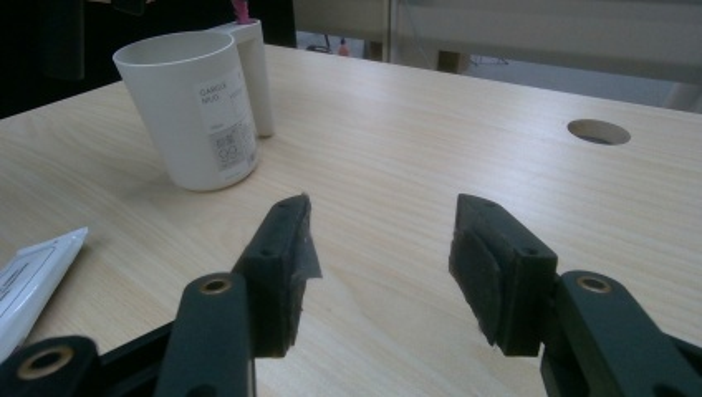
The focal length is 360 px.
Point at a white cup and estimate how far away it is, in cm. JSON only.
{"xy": [179, 68], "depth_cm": 21.0}
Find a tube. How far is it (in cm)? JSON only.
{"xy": [32, 273], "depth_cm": 18.8}
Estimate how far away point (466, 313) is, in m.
0.179
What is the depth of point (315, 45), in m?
2.433
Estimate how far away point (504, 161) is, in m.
0.287
